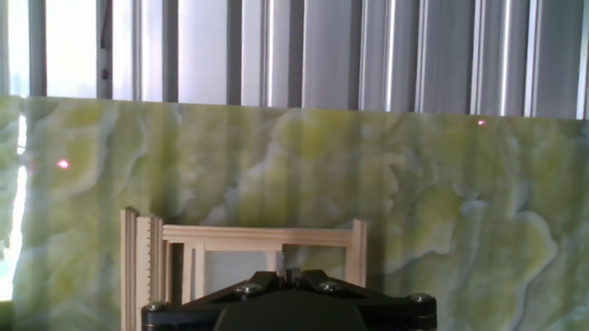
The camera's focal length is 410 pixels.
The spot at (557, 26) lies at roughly 28.4 cm from the camera.
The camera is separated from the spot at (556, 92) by 28.6 cm.
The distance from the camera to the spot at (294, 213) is 27.4 cm.
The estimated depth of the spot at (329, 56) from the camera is 27.1 cm.
